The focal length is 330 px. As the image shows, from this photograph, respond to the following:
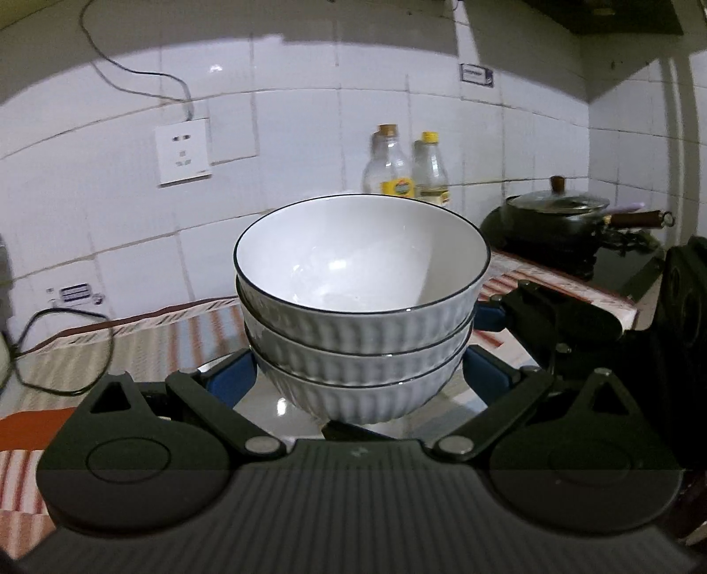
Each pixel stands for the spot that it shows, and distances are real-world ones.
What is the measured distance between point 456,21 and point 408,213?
695 mm

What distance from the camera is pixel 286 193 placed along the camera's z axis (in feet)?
1.775

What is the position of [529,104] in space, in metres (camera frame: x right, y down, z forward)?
(0.494, -0.475, 0.756)

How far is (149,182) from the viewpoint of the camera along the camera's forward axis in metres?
0.424

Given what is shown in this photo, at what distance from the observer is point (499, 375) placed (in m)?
0.110

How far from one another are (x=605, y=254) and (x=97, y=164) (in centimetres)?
117.6

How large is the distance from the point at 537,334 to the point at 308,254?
0.460 ft

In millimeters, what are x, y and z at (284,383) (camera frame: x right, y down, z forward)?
(-29, 46, 129)

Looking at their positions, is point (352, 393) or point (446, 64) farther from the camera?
point (446, 64)

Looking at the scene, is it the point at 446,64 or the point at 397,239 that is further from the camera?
the point at 446,64

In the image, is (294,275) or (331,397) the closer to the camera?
(331,397)

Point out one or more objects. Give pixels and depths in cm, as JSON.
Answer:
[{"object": "wall tiles", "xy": [301, 146], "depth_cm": 52.6}]

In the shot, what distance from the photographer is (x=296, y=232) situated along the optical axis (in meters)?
0.195

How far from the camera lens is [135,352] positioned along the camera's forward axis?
0.376m

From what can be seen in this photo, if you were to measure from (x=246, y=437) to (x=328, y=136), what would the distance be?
1.814 ft

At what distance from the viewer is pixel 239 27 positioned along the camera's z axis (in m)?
0.403

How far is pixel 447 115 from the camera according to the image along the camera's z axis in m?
0.644

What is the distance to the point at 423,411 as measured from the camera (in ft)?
0.903
